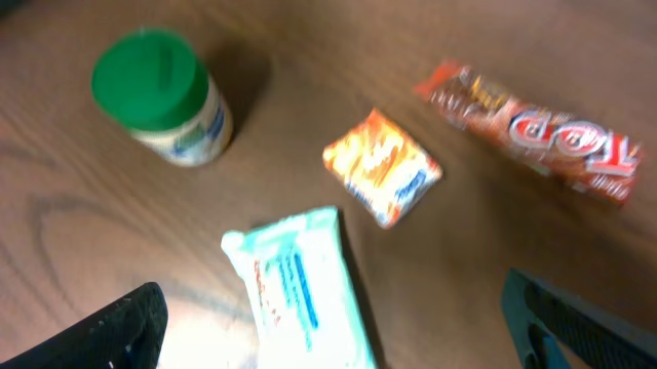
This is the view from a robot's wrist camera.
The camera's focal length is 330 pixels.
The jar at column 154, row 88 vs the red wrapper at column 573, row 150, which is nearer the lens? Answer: The jar.
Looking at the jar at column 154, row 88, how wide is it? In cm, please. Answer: 6.4 cm.
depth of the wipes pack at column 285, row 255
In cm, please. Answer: 22.0 cm.
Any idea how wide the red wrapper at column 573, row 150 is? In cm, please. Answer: 4.1 cm.
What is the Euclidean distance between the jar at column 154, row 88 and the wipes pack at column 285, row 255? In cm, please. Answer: 13.1 cm.
